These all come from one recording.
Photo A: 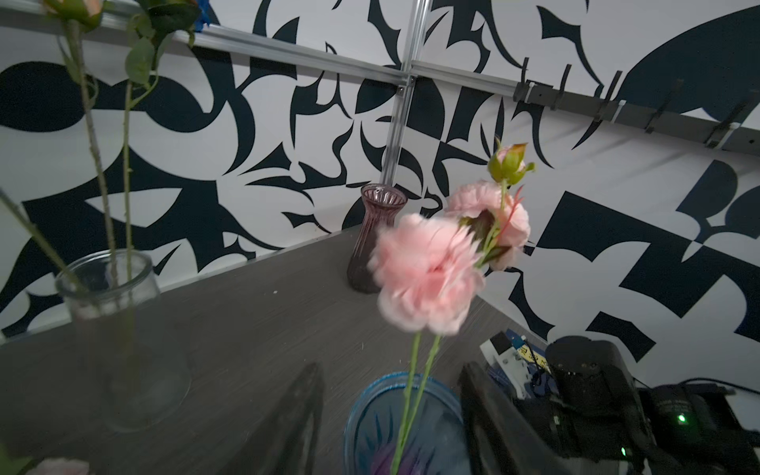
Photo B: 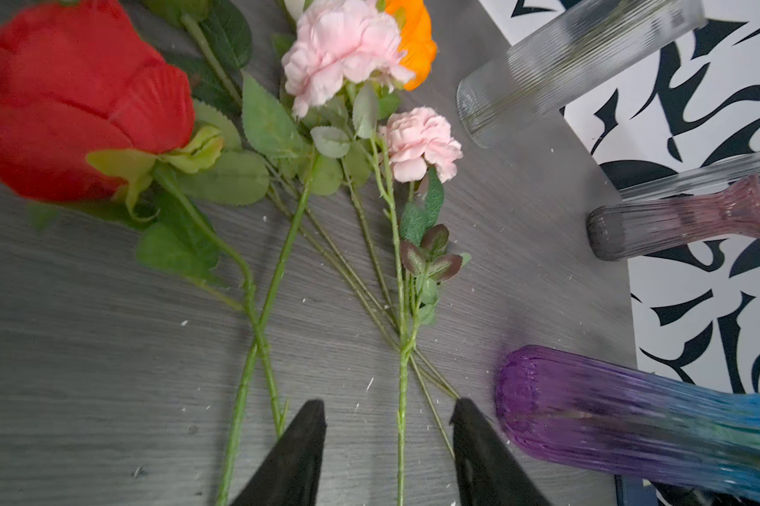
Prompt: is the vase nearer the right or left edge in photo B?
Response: right

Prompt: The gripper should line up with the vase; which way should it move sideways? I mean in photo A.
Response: left

